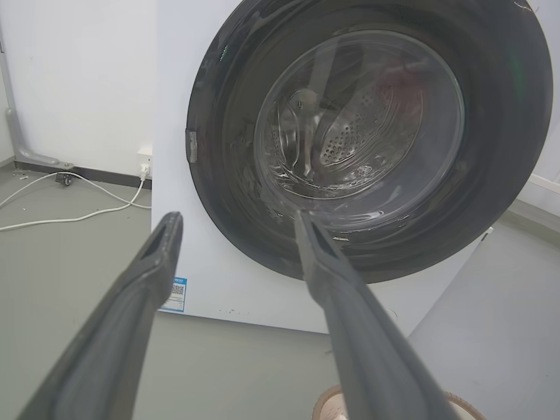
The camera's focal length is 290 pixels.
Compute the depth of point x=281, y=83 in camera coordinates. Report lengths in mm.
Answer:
approximately 409 millimetres
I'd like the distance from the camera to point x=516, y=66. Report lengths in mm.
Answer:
approximately 368 millimetres
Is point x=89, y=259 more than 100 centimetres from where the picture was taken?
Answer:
no
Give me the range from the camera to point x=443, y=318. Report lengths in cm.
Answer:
approximately 90.4 centimetres
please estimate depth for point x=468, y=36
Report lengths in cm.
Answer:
approximately 35.8 centimetres
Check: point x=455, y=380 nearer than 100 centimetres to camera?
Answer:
yes
